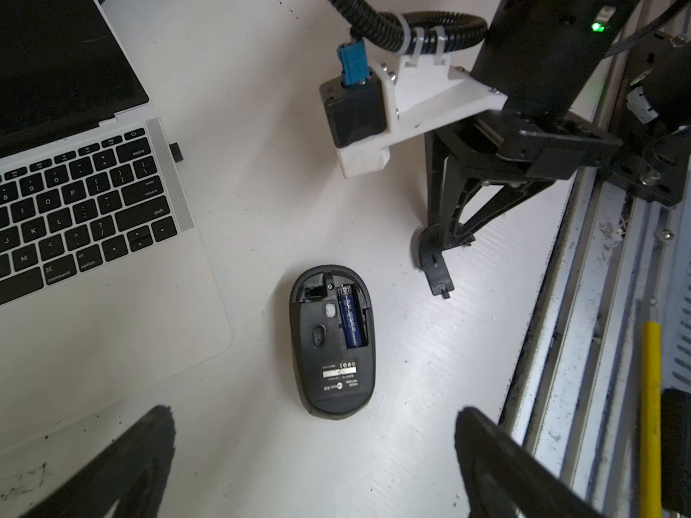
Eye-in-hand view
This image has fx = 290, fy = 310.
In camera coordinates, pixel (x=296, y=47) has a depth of 285 mm.
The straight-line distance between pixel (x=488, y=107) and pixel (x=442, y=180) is 61 mm.
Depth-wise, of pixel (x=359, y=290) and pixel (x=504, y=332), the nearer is pixel (x=359, y=290).
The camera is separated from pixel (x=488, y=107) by 159 mm.
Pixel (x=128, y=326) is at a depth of 197 mm.
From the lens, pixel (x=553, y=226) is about 273 mm away.
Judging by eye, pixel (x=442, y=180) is 216 mm from the camera.
